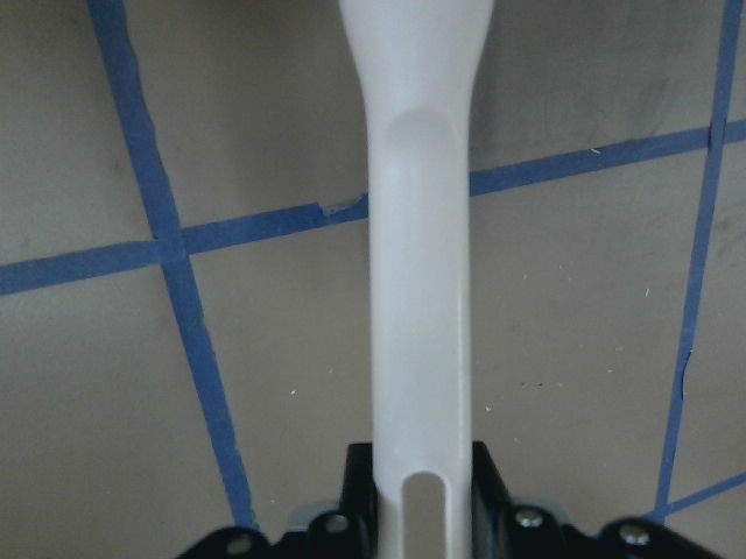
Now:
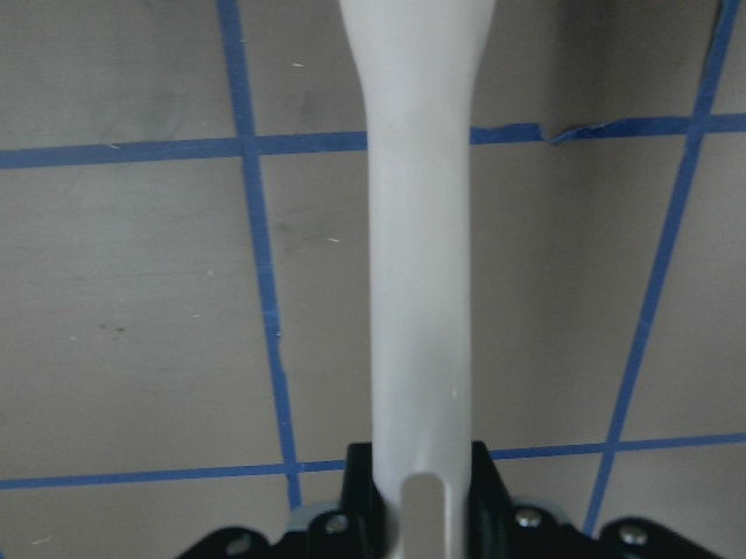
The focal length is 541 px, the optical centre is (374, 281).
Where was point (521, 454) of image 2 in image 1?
out of view
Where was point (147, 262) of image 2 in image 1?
[586, 291]
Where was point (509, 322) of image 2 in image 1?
out of view
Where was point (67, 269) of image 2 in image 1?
[500, 317]
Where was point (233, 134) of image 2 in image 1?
[706, 122]
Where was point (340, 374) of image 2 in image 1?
[725, 386]
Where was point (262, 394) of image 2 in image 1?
[651, 429]
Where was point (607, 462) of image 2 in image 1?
out of view
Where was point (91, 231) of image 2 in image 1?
[541, 262]
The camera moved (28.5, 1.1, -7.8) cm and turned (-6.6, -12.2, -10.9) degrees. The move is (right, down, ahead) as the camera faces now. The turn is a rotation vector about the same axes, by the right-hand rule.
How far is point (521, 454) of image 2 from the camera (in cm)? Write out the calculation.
Match in image 1: out of view, so can't triangulate
Depth by eye ≈ 40.5 cm
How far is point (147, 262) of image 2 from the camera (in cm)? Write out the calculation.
Match in image 1: (586, 291)
Lens distortion: small
Without the rotation = (586, 291) rotated by (6.6, 12.2, 10.9) degrees = (732, 283)
Parallax in x = 732 - 147 = 585 px
Pixels from centre = 732 - 374 = 358 px
Depth = (focal length × move right - pixels from centre × move ahead) / parallax = (541 × 28.5 - 358 × (-7.8)) / 585 = (15418.5 - (-2792.4)) / 585 = 18210.9 / 585 = 31.1 cm
